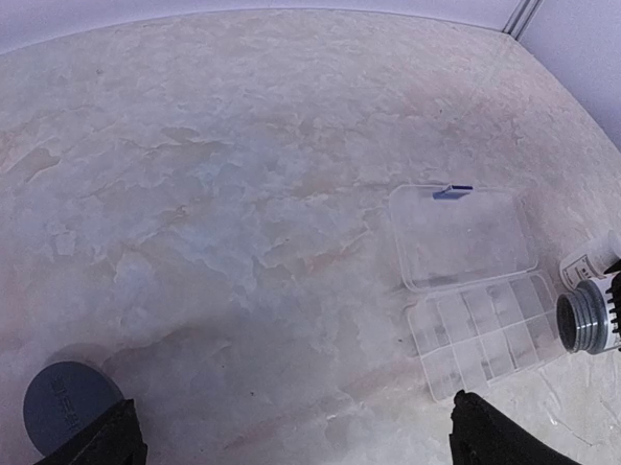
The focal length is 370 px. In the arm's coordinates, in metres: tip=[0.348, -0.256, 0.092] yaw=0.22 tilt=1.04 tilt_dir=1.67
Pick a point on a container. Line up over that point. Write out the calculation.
Container: at (482, 317)
Going straight down, the gripper lands at: (260, 434)
Offset right in the picture ≈ 0.147 m
Offset up in the picture ≈ 0.067 m
Picture right, in the arm's axes = (cos(yaw), sin(yaw)) = (cos(0.22), sin(0.22)) = (0.976, 0.218)
Picture up, in the arm's axes = (-sin(yaw), cos(yaw)) = (-0.218, 0.976)
Move = offset right · picture right + offset up · picture up = 0.147 · (0.976, 0.218) + 0.067 · (-0.218, 0.976) = (0.129, 0.097) m
New position = tip + move = (0.348, -0.256) + (0.129, 0.097) = (0.477, -0.159) m
Length of the move = √(0.129² + 0.097²) = 0.161 m
Lined up to begin with (within 0.02 m)? 0.161 ≥ 0.02, so no
